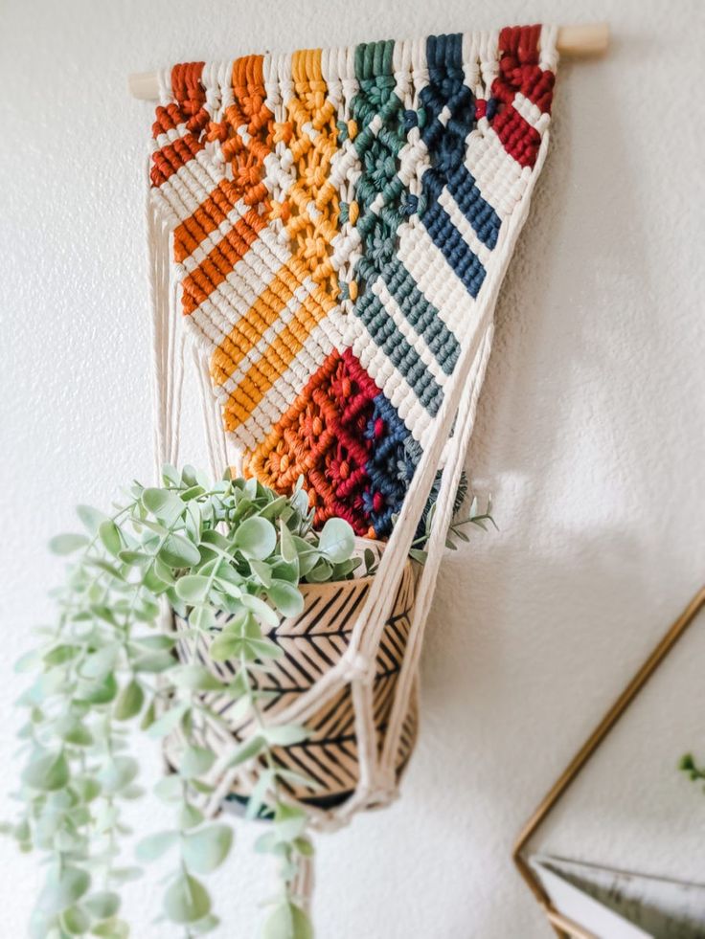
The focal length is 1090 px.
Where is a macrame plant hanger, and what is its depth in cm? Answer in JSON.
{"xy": [346, 334], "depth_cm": 71.1}
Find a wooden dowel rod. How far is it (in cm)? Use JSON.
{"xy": [568, 46], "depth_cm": 67.4}
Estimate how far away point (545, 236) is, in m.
0.704
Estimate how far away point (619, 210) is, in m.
0.693
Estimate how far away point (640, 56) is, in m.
0.685
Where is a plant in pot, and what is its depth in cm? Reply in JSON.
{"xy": [189, 688], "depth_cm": 55.9}
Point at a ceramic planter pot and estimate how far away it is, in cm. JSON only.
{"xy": [303, 679], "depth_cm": 60.3}
